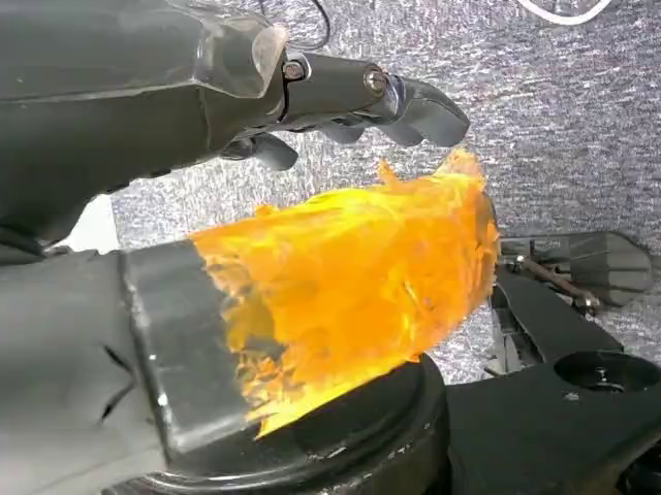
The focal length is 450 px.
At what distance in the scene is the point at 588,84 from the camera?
468mm

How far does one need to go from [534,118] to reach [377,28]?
0.798 ft

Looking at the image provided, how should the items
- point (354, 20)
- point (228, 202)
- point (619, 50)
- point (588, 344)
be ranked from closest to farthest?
point (588, 344)
point (619, 50)
point (354, 20)
point (228, 202)

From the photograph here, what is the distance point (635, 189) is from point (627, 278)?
0.096 metres

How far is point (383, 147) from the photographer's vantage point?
0.631 meters

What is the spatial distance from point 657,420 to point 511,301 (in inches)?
7.06

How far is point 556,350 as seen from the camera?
23.3 cm

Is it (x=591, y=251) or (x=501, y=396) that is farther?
(x=591, y=251)

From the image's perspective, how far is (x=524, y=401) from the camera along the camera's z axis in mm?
181

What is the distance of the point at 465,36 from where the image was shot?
53.5 centimetres

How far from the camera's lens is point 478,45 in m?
0.529

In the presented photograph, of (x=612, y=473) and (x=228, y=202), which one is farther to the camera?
(x=228, y=202)

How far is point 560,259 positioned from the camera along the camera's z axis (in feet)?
1.632

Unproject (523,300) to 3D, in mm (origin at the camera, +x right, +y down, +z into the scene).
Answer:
(147, 41, 337)

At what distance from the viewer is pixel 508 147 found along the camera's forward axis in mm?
529

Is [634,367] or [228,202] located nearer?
[634,367]

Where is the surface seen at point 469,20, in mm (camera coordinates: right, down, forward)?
(166, -272, 529)

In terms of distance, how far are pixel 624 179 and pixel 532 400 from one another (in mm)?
386

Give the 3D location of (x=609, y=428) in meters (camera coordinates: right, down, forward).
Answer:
(0.101, 0.065, 0.156)

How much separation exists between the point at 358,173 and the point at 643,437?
540 mm

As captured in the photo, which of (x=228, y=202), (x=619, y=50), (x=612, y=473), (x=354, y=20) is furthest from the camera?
(x=228, y=202)

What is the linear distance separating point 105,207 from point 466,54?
2.892ft

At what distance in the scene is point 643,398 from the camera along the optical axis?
0.175 m
